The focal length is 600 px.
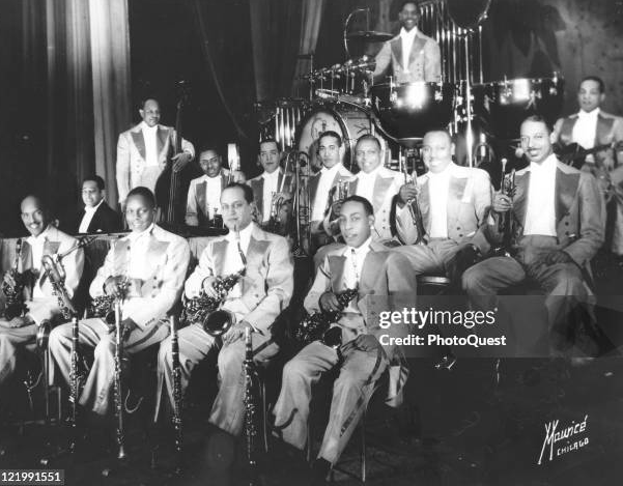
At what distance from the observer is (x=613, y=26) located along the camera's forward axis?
4908 millimetres

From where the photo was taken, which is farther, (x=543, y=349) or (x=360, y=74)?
(x=360, y=74)

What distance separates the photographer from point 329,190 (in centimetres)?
518

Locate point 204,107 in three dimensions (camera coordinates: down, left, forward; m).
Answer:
(-1.62, 1.28, 7.17)

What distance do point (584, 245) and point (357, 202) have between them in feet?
4.88

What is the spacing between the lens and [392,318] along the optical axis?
11.3ft

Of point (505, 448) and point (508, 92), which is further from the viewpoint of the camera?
point (508, 92)

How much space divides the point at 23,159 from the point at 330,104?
2967 millimetres

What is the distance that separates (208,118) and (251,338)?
4.44 m

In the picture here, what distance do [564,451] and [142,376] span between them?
259 centimetres

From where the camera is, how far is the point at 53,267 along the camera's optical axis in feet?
13.8

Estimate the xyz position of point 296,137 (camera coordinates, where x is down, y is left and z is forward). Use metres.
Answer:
(-1.12, 0.15, 6.36)

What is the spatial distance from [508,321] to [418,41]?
339 centimetres

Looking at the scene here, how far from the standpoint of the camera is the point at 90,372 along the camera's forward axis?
372 centimetres

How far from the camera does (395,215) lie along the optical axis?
14.9ft

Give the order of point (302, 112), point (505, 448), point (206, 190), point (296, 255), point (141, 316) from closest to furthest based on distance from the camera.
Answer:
point (505, 448)
point (141, 316)
point (296, 255)
point (206, 190)
point (302, 112)

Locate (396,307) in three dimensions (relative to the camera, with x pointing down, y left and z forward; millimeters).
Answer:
(371, -491, 3469)

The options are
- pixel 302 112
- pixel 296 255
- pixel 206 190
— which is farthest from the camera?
pixel 302 112

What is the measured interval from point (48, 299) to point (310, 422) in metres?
2.15

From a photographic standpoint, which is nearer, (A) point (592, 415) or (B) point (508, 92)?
(A) point (592, 415)

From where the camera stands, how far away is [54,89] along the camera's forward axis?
566 cm

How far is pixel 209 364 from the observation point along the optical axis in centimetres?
377

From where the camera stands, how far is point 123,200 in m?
5.63
